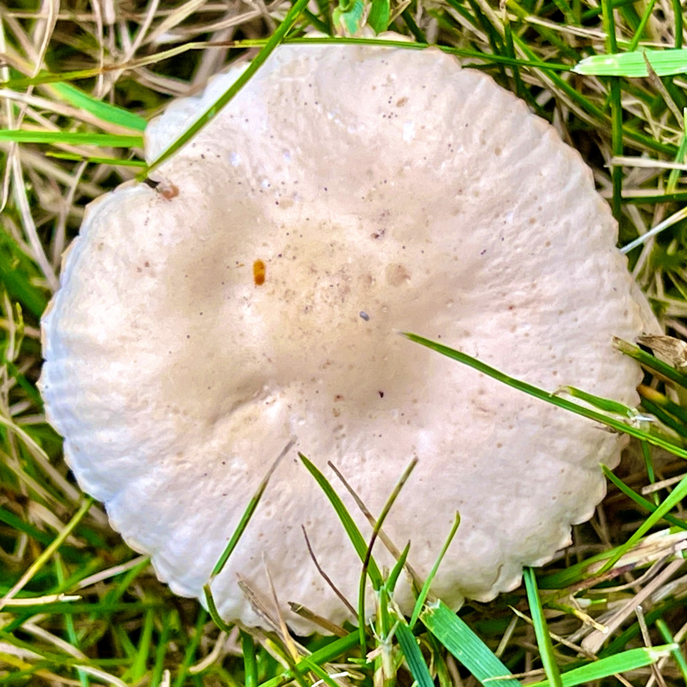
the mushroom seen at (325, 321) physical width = 2.4in
